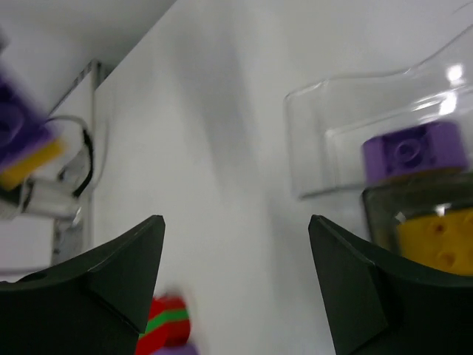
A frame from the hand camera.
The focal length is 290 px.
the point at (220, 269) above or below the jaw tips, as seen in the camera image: Below.
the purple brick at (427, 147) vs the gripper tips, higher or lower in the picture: Higher.
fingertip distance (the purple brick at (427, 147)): 13.3 cm.
